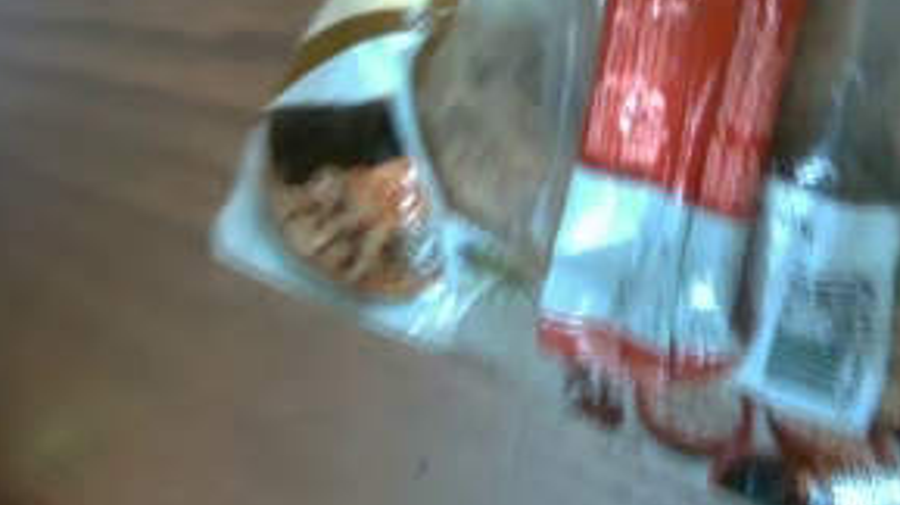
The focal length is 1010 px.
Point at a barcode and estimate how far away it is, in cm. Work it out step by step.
Position in the image: (820, 347)
Opposite edges: (776, 326), (868, 344)
Apparent span = sqrt((868 - 776)^2 + (344 - 326)^2) = 94 px
Actual span: about 1.4 cm
Distance = focal length * actual span / apparent span = 1010 * 1.4 / 94 = 15.0 cm
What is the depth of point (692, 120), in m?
0.146
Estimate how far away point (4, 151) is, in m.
0.271
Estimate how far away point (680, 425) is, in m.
0.178
